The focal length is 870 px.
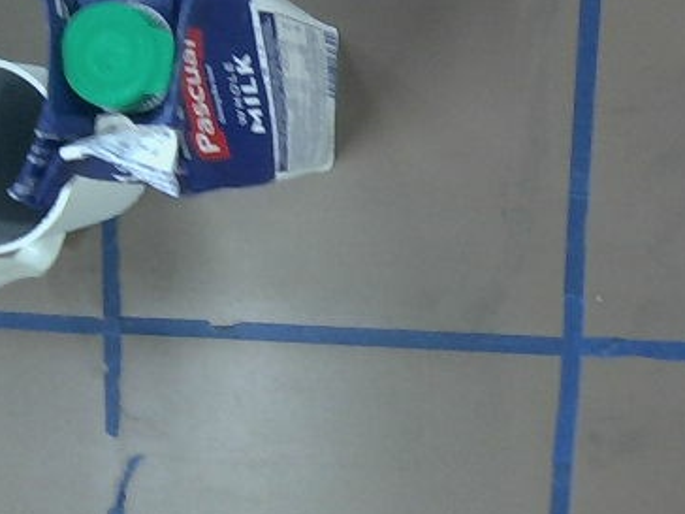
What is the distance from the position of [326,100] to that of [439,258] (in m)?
0.099

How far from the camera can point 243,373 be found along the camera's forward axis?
0.472m

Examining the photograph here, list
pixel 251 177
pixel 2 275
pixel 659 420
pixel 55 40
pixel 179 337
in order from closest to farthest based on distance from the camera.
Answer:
pixel 55 40, pixel 251 177, pixel 2 275, pixel 659 420, pixel 179 337

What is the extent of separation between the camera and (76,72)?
0.850 ft

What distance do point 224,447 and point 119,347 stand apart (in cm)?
7.9

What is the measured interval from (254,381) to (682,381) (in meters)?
0.222

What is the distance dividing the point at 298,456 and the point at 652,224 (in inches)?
8.73

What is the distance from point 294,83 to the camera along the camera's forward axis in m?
0.359

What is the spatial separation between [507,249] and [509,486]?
12.7 centimetres

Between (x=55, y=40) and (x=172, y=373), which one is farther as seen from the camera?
(x=172, y=373)

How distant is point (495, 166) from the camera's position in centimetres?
43.0

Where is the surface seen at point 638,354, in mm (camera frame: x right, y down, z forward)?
(150, 50, 433)

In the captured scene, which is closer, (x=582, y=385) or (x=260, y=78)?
(x=260, y=78)

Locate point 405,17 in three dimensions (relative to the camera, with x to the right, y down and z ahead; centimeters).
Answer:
(3.1, -11.7, 42.5)

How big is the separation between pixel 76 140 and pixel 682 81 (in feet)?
0.937

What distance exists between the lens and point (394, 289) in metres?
0.449

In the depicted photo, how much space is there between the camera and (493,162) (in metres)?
0.430

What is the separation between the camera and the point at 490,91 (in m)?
0.424

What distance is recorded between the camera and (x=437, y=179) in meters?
0.436

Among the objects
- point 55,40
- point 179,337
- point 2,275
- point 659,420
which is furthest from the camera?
point 179,337

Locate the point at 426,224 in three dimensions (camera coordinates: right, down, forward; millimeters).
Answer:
(43, -16, 441)

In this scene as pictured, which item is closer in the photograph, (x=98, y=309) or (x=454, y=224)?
(x=454, y=224)

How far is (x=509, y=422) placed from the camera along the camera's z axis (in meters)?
0.451
